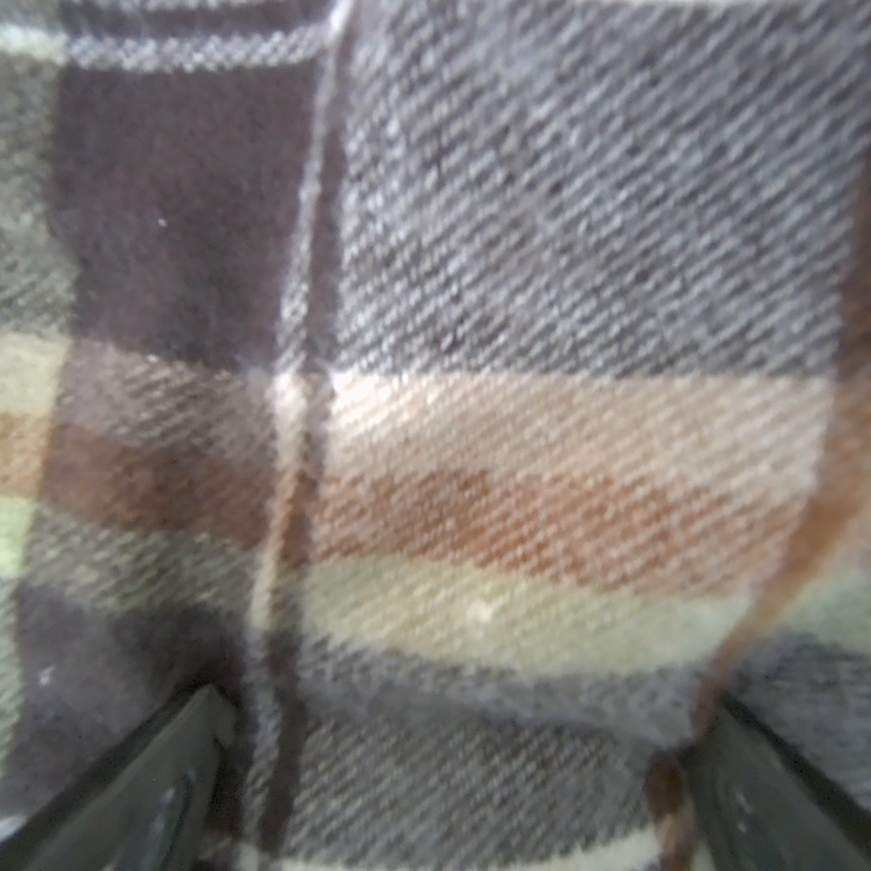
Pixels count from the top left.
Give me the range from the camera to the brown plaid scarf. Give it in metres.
0.068 meters

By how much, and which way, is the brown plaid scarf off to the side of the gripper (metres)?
0.003 meters to the right

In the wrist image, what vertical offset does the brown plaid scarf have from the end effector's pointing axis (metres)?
0.064 meters up

